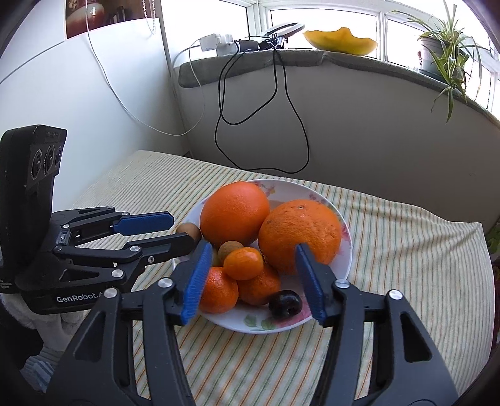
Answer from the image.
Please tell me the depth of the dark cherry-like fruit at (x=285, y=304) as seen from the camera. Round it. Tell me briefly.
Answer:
It's 12 cm away.
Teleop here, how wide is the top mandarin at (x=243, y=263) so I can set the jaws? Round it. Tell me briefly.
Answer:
I'd say 3 cm.
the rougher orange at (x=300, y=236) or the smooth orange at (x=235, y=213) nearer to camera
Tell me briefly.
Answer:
Should be the rougher orange.
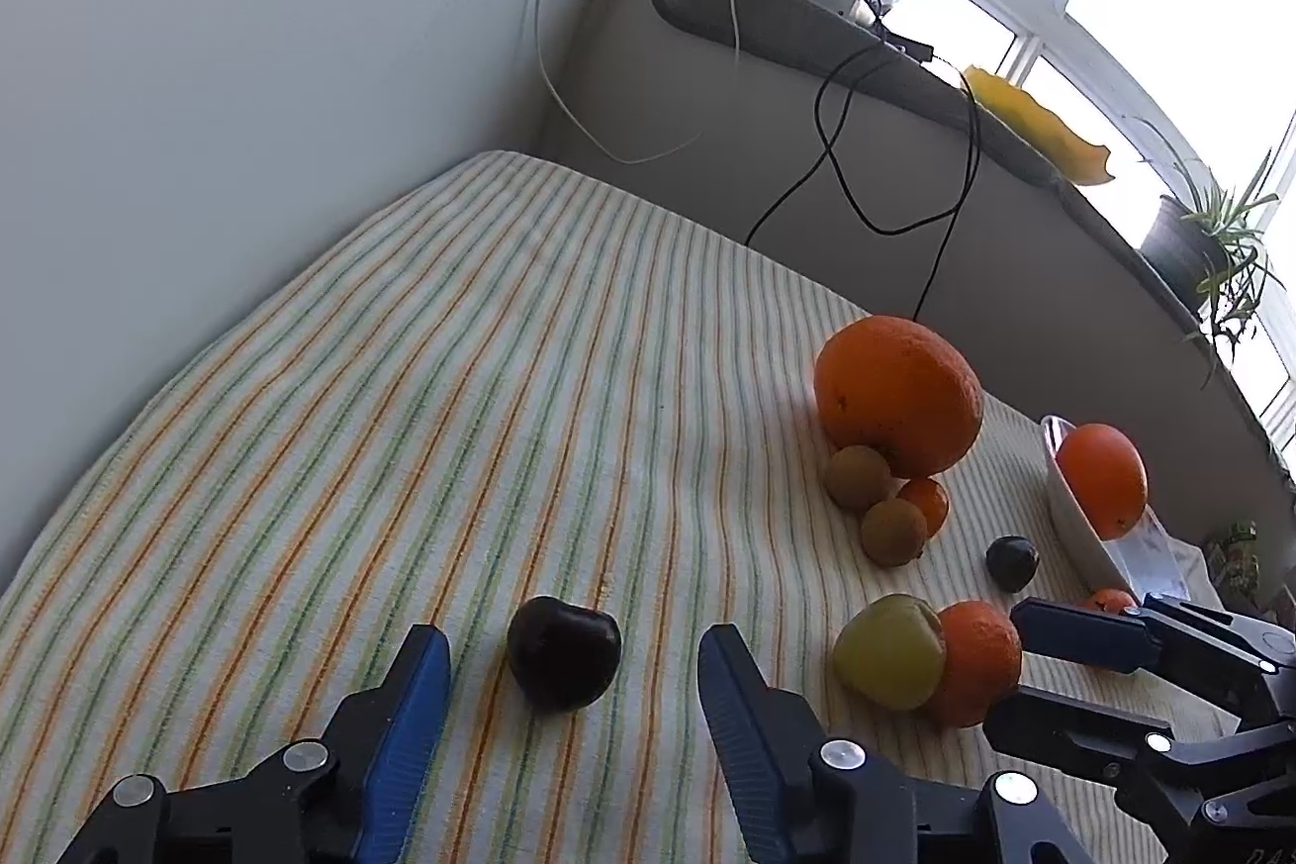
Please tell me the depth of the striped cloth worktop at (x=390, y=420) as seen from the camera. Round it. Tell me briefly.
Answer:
It's 17 cm away.
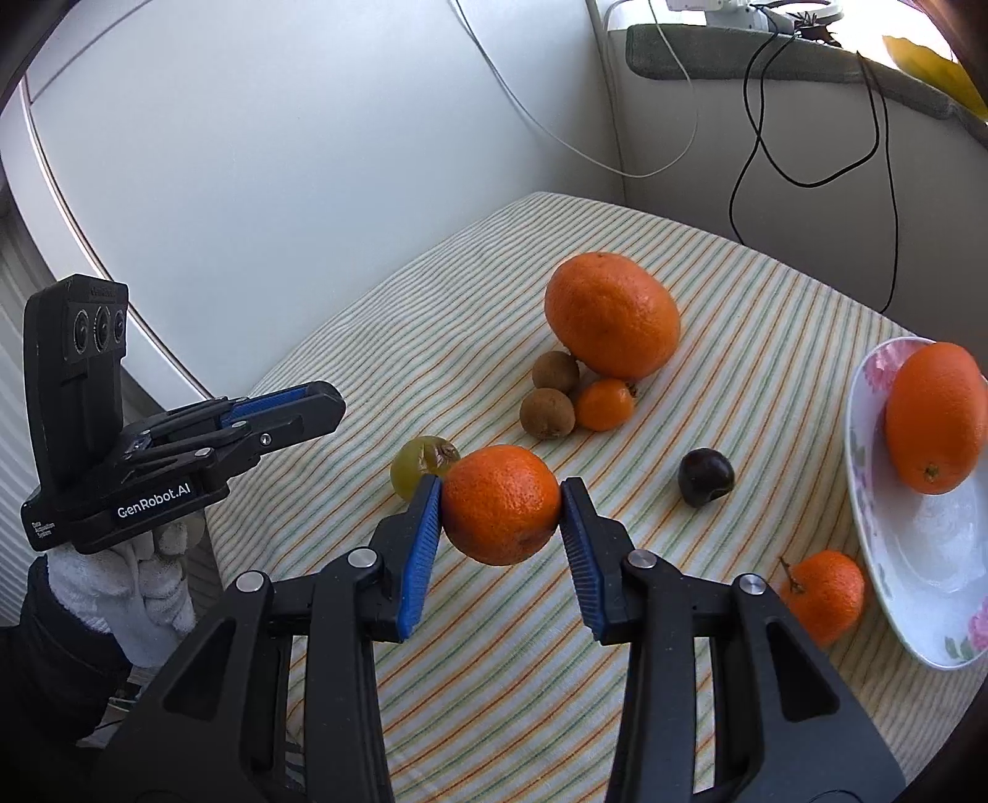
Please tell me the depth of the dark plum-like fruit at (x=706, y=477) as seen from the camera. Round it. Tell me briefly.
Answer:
It's 13 cm away.
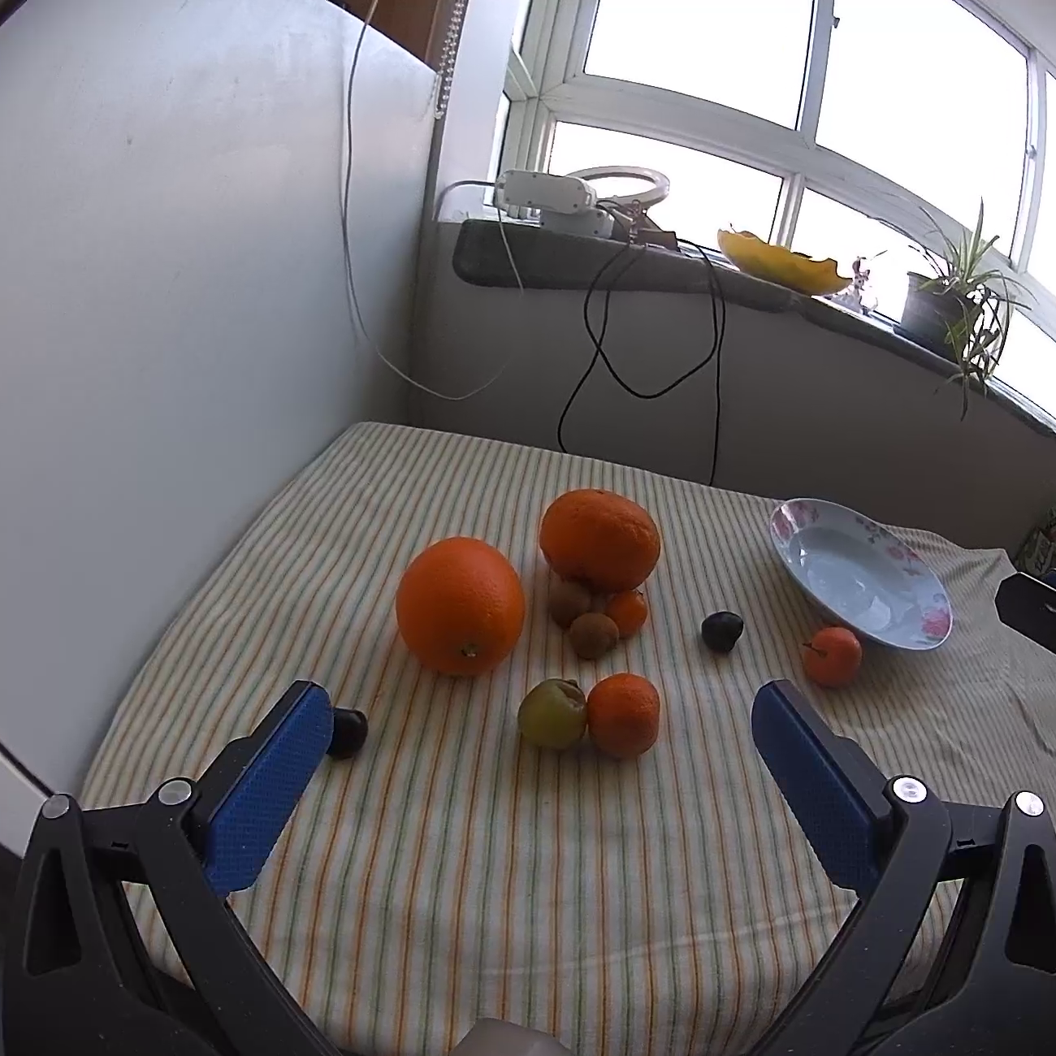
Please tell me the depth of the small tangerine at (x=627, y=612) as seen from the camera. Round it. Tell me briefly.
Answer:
It's 29 cm away.
